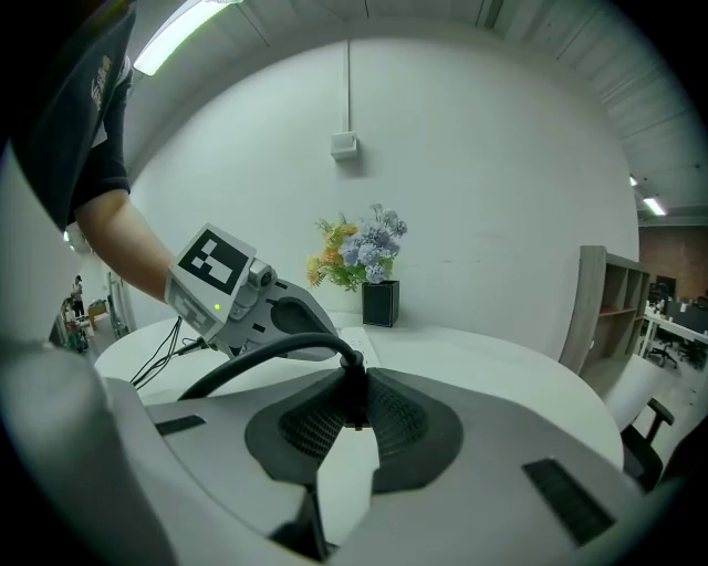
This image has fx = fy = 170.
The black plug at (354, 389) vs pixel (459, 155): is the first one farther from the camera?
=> nope
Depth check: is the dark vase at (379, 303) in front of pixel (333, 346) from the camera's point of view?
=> nope
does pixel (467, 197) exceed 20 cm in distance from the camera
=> yep
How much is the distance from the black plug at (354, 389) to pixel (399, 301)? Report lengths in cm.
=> about 48.7 cm
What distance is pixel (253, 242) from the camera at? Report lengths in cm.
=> about 61.9 cm
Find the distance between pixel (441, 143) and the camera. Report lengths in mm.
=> about 454 mm
